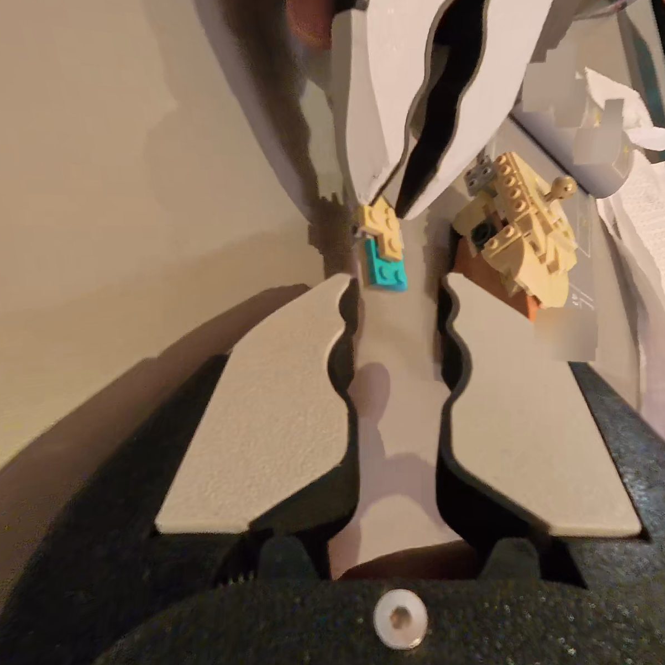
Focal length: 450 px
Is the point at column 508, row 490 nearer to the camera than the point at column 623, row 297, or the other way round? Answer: the point at column 508, row 490
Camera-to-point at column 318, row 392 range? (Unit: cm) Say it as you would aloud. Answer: nine centimetres
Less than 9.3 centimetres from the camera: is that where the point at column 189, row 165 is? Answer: no
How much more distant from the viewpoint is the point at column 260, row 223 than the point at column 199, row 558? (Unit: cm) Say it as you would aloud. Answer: nine centimetres
